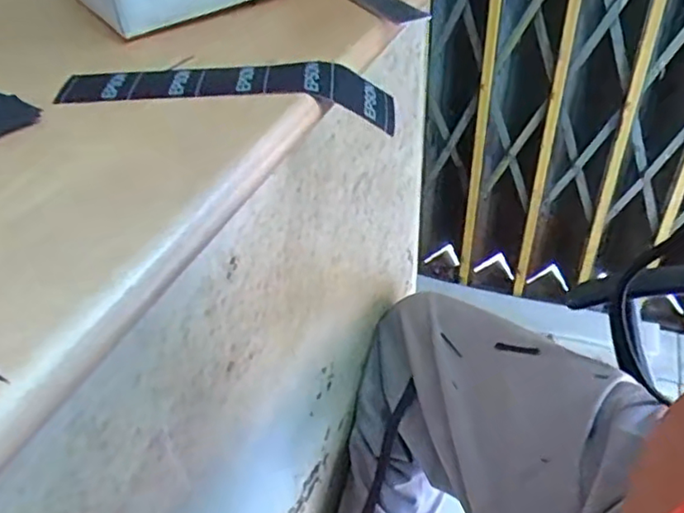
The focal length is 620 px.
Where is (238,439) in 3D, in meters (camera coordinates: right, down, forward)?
(-0.075, 0.132, 0.446)

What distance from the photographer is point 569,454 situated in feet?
1.48

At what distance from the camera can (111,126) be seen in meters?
0.34

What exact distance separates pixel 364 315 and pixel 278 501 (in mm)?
203

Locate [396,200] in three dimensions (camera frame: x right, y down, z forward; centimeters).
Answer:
(5.6, -5.8, 64.4)

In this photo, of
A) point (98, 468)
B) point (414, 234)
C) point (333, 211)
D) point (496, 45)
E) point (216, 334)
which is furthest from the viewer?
point (496, 45)

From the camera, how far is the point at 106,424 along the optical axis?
282mm

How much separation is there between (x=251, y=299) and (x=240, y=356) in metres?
0.04

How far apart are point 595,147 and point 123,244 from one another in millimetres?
930

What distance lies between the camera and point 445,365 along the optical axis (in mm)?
581

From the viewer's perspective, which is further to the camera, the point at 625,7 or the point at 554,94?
the point at 554,94

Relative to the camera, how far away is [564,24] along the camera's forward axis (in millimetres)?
914

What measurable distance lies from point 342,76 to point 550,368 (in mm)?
302

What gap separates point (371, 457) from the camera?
0.68 m

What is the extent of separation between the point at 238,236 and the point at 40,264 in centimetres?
11.9

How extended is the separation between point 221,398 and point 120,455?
102 millimetres

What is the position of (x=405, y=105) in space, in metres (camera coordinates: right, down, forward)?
(0.062, -0.148, 0.606)

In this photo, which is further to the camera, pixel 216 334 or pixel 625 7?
pixel 625 7

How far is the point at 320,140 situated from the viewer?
16.84 inches

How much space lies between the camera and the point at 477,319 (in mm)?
602

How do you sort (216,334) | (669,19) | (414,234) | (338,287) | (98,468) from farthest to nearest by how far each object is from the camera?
(669,19) > (414,234) > (338,287) > (216,334) > (98,468)

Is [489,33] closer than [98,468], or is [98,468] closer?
[98,468]

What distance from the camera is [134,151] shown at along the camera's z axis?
33.2 cm
